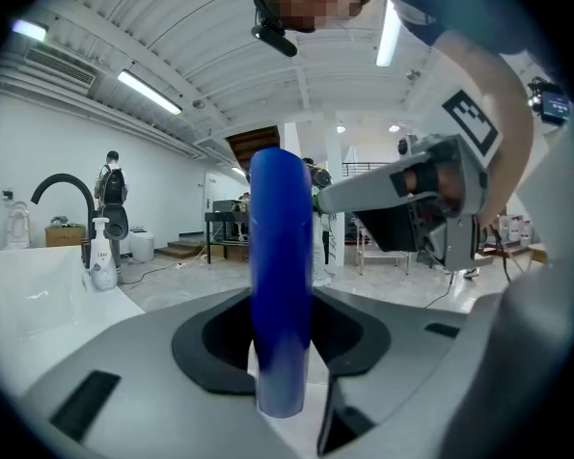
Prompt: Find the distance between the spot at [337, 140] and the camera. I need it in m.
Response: Roughly 2.000 m.

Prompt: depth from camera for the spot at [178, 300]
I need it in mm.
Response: That's 1099 mm.

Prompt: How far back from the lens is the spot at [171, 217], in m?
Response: Its depth is about 2.796 m.

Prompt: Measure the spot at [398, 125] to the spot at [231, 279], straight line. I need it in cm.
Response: The distance is about 779.4 cm.

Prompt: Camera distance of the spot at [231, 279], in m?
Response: It's 1.662 m away.

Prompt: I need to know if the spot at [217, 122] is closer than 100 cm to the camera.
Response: No

